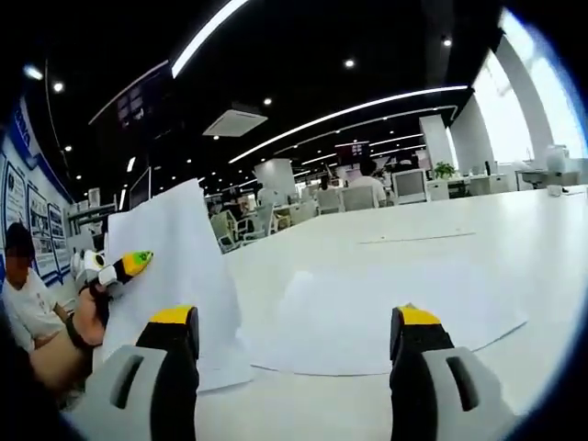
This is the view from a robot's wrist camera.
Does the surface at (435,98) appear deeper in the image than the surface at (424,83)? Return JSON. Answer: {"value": true}
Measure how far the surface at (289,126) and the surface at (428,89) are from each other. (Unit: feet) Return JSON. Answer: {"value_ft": 11.2}
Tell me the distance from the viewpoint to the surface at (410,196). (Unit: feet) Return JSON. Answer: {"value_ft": 6.9}
